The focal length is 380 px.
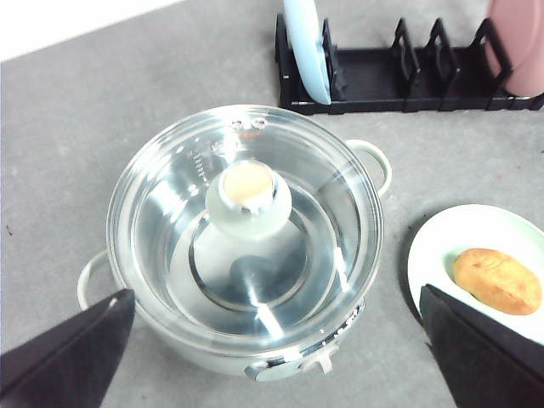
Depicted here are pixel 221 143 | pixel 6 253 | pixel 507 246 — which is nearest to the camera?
pixel 221 143

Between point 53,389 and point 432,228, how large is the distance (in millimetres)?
480

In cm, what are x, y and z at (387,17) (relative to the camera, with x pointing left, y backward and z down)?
(-18.4, -68.7, -32.9)

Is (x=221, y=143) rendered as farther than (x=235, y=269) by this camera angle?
No

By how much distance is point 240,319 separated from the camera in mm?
401

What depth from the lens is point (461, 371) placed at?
0.308 feet

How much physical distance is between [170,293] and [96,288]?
4.31 inches

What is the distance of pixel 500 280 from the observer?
0.424 m

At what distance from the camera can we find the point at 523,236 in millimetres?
505

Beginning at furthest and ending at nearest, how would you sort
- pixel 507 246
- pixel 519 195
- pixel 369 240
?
pixel 519 195, pixel 507 246, pixel 369 240

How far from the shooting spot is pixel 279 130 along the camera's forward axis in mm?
396

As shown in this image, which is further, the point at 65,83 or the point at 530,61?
the point at 65,83

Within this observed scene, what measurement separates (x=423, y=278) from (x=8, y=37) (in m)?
0.684

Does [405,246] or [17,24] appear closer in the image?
[405,246]

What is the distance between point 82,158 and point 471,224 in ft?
1.735

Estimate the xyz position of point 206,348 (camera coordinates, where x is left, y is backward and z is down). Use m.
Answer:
(0.057, -0.291, 0.109)

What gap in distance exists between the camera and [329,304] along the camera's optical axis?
1.071 feet

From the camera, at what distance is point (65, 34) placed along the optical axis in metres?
0.622

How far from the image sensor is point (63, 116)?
55.6 centimetres

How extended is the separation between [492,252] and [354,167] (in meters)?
0.204

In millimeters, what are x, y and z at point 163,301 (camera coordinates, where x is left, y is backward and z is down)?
(100, -325, 82)

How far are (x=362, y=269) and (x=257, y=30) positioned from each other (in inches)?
19.17

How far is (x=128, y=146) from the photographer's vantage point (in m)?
0.538
